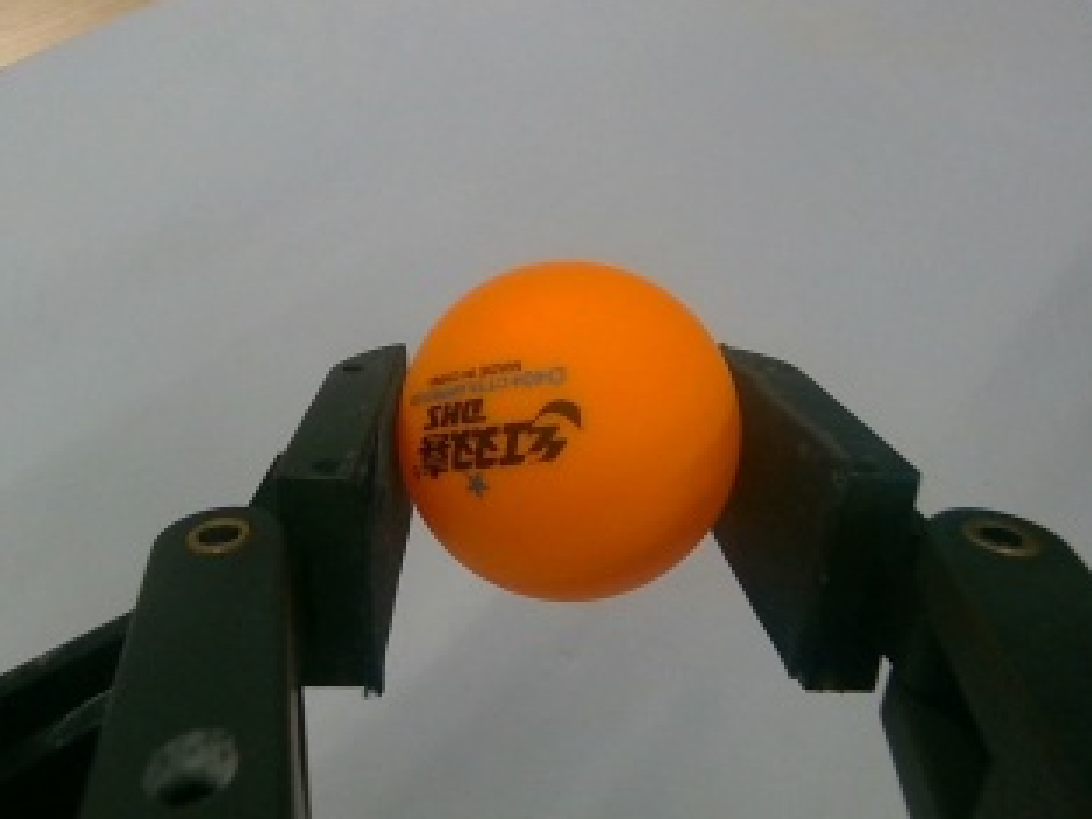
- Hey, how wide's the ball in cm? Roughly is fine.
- 4cm
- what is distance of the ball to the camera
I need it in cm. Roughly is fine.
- 8cm
